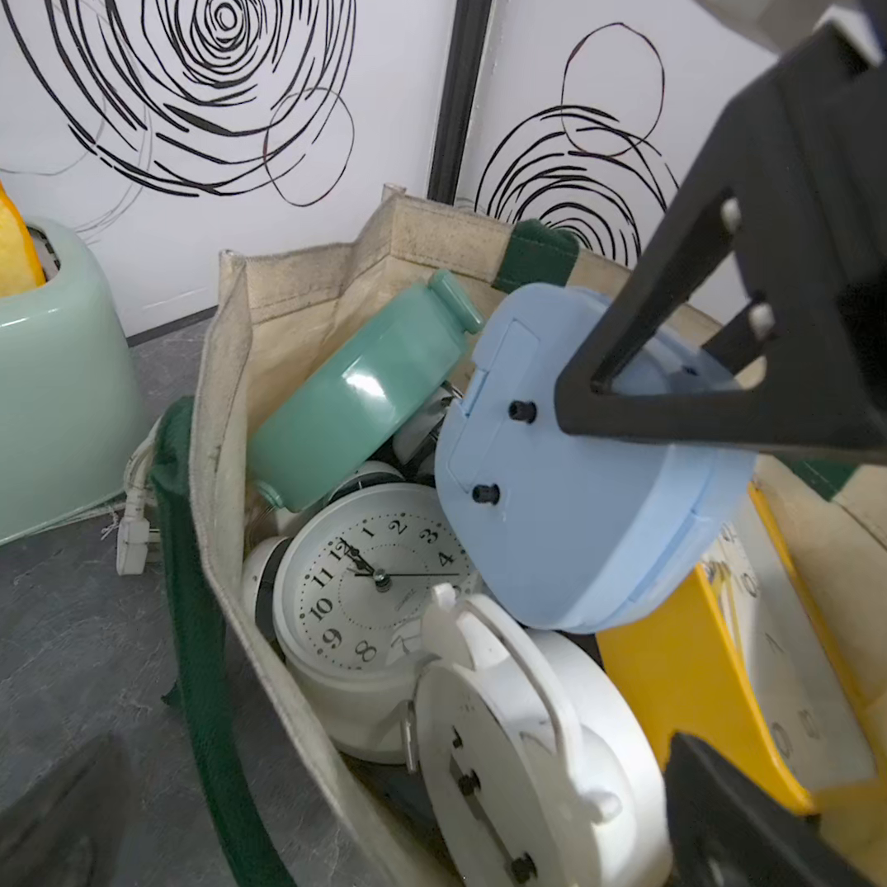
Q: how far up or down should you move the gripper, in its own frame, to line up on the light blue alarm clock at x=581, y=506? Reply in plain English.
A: 0.2 centimetres up in the wrist view.
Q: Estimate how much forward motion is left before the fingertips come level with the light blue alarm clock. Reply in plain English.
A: 6.9 centimetres forward.
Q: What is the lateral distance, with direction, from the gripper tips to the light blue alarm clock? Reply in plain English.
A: Should be 5.2 centimetres to the right.
